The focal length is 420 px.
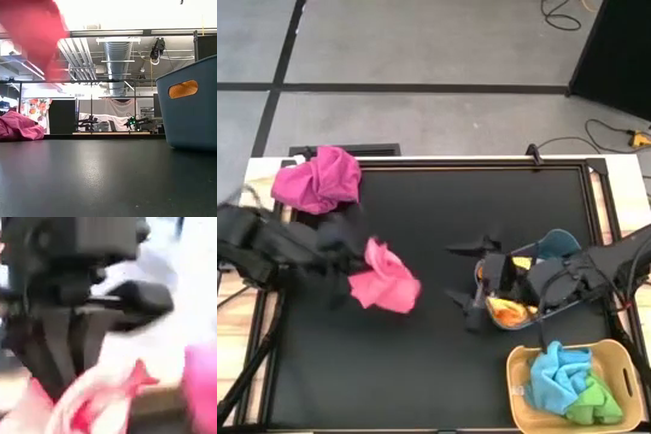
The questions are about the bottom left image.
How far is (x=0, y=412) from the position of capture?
0.680m

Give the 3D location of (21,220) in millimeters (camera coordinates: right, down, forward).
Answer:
(-62, -74, 293)

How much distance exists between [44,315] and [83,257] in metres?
0.044

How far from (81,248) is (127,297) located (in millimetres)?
80

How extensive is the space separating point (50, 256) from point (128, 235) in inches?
2.06

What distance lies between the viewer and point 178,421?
71.1 centimetres

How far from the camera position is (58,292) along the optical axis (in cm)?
28.0

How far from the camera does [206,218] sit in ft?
14.703

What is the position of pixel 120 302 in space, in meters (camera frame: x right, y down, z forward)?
(0.009, -0.017, 0.322)

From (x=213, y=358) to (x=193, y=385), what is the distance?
2.76 inches

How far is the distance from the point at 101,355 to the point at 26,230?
10.0cm

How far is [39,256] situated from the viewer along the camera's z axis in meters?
0.276

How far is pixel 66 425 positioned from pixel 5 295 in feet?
0.302

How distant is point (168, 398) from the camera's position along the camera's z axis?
0.740 m

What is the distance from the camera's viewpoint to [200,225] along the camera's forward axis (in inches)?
177.56

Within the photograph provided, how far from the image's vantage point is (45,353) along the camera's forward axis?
10.60 inches

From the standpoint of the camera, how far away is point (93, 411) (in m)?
0.261

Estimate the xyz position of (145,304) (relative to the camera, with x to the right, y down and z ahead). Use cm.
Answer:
(2.7, -1.6, 32.2)
